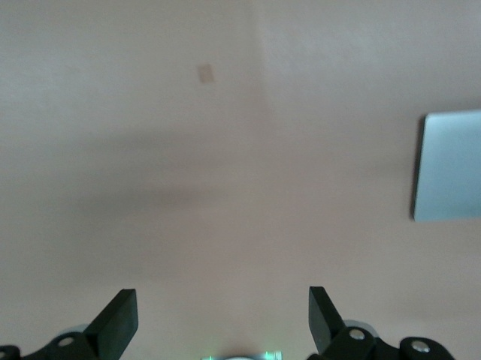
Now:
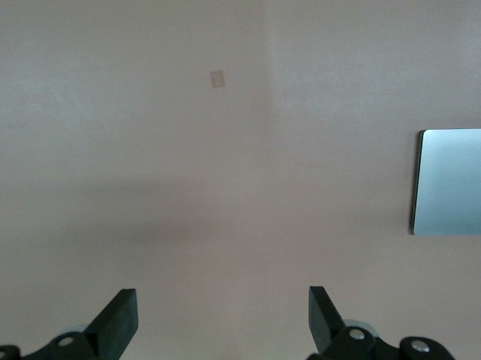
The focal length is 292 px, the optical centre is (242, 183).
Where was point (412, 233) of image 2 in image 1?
[413, 220]
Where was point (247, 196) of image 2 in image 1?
[245, 193]
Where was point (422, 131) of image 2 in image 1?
[424, 117]
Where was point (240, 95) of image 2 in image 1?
[231, 90]
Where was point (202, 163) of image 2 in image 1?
[197, 162]
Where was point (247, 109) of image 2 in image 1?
[240, 105]
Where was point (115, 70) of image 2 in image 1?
[97, 71]
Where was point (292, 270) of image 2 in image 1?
[294, 260]
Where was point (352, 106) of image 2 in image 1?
[350, 94]
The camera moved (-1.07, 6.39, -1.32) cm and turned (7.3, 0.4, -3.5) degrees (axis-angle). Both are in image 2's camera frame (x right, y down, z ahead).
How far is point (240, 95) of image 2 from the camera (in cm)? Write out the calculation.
Same point in image 1: (231, 90)
Lens distortion: small
Corrected for the turn = (231, 90) rotated by (-7.3, -0.4, 3.5) degrees = (234, 129)
Shift in y = 129 - 95 = 34 px
Pixels from centre = 129 - 183 = -54 px
Depth = (focal length × move down - pixels from centre × move ahead) / shift = (292 × 6.39 - (-54) × (-1.32)) / 34 = (1865.88 - 71.28) / 34 = 1794.6 / 34 = 52.8 cm
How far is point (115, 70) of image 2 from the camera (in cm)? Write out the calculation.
Same point in image 1: (97, 71)
Lens distortion: small
Corrected for the turn = (97, 71) rotated by (-7.3, -0.4, 3.5) degrees = (106, 103)
Shift in y = 103 - 70 = 33 px
Pixels from centre = 103 - 183 = -80 px
Depth = (focal length × move down - pixels from centre × move ahead) / shift = (292 × 6.39 - (-80) × (-1.32)) / 33 = (1865.88 - 105.6) / 33 = 1760.28 / 33 = 53.3 cm
